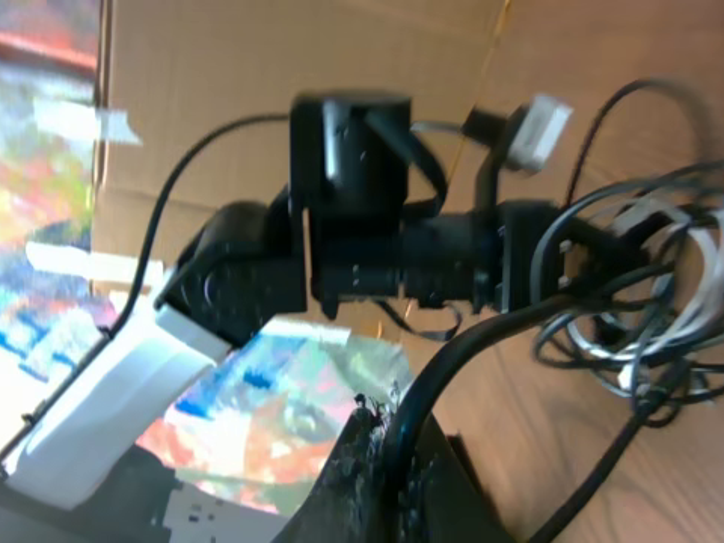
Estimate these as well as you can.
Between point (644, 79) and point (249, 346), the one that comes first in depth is point (644, 79).
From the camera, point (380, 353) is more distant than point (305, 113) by 0.81 metres.
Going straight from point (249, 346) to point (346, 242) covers 0.79 metres.
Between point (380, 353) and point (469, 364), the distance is 0.40 metres.
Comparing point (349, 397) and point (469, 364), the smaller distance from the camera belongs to point (469, 364).
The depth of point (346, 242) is 0.29 metres.
